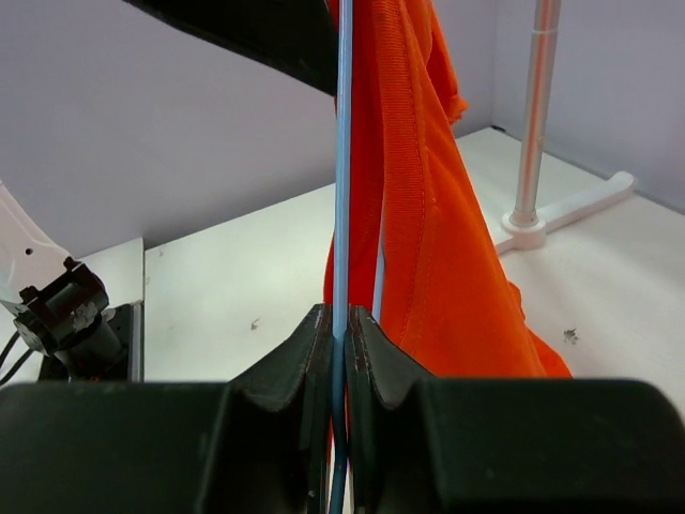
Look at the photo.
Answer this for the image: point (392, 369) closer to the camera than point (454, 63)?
yep
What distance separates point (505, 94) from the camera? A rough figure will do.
82 centimetres
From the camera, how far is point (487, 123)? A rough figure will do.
89 centimetres
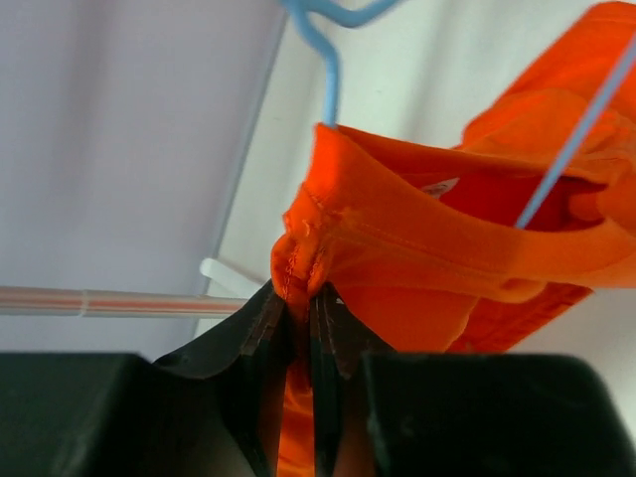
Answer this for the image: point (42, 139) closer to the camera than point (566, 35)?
nope
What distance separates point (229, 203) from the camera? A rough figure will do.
64 centimetres
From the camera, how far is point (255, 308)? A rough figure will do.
11 centimetres
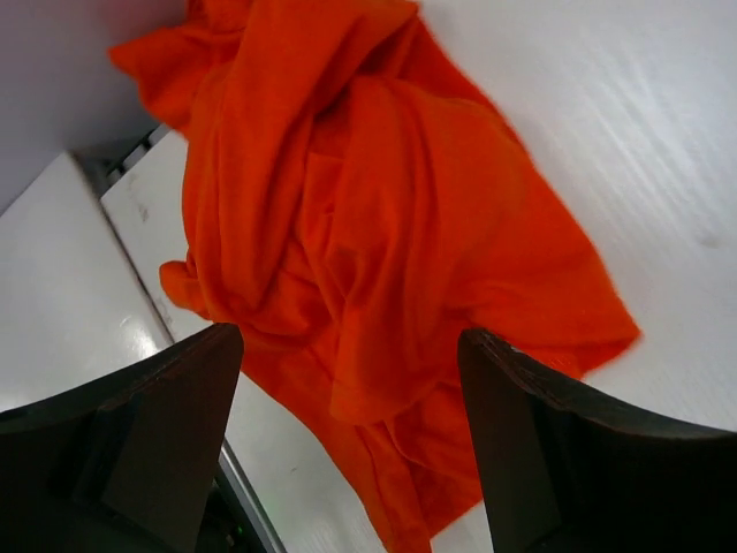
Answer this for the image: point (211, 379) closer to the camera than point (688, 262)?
yep
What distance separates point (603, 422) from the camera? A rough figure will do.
7 centimetres
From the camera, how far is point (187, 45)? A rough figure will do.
25 centimetres
